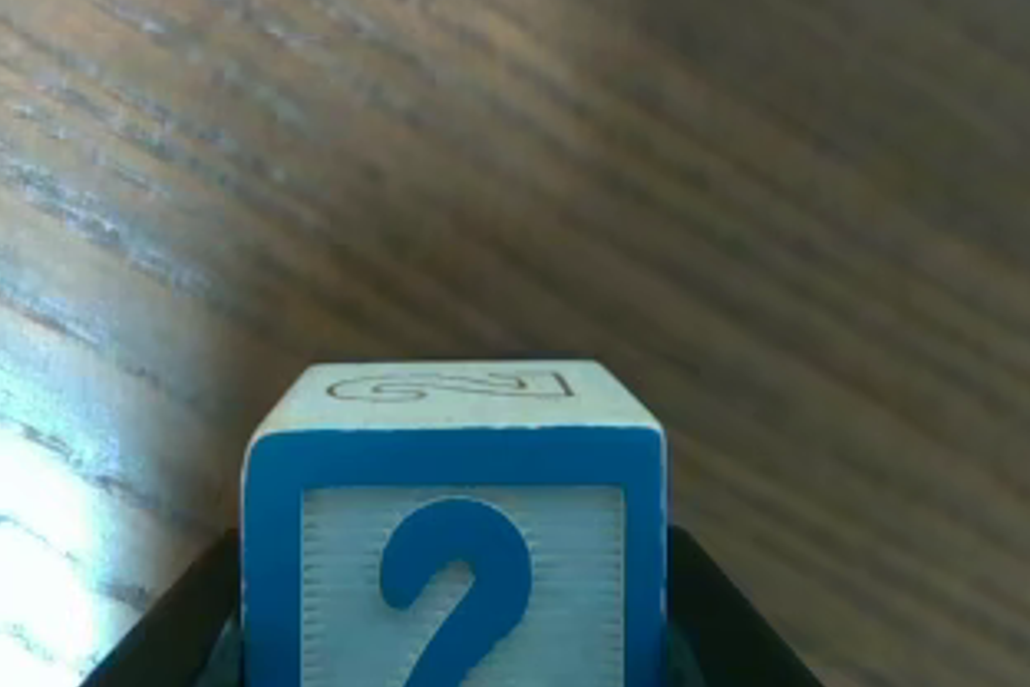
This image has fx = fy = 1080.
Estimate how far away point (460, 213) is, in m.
0.11
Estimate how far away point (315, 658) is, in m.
0.08
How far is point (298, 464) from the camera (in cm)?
7.7
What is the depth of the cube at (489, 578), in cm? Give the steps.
True span ≈ 3.0 cm
Opposite edges: (245, 581), (661, 577)
Apparent span = √((661 - 245)² + (581 - 577)²) = 416 px
Depth = focal length · true span / apparent span = 1080 · 3.0 / 416 = 7.8 cm
